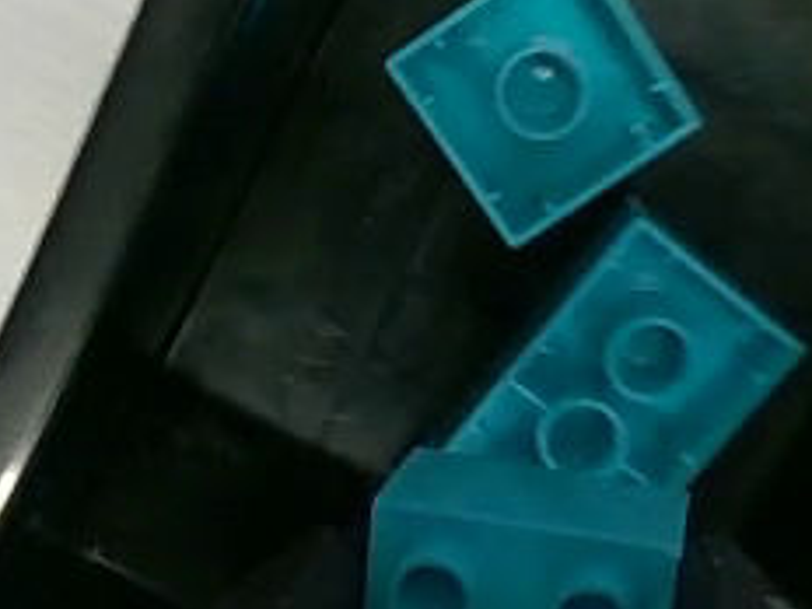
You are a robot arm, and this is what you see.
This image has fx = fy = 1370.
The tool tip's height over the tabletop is 7.8 cm.
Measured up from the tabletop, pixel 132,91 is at 8.2 cm.
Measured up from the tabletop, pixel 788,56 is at 0.0 cm.
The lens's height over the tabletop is 21.4 cm.
